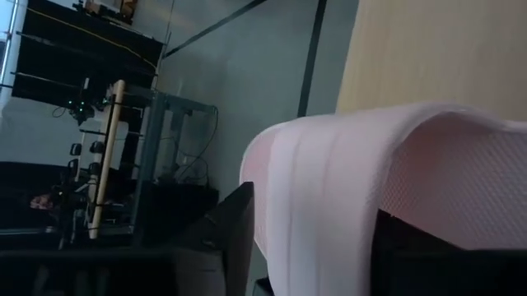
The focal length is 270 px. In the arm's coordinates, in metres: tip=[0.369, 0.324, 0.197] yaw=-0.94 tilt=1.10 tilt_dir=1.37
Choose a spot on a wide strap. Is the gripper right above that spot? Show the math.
Wide strap: pixel (330, 189)
Going straight down, the gripper lands at: (289, 197)
Error right in the picture ≈ 0.028 m
Error up in the picture ≈ -0.003 m
Picture right, in the arm's axes = (cos(yaw), sin(yaw)) = (cos(-0.94), sin(-0.94)) = (0.590, -0.808)
Picture up, in the arm's axes = (-sin(yaw), cos(yaw)) = (0.808, 0.590)
Move = error right · picture right + error up · picture up = 0.028 · (0.590, -0.808) + (-0.003) · (0.808, 0.590) = (0.014, -0.024) m
New position = tip + move = (0.369, 0.324) + (0.014, -0.024) = (0.383, 0.300) m
Length of the move = √(0.014² + (-0.024)²) = 0.028 m
Lined up (within 0.02 m)? 0.028 ≥ 0.02, so no
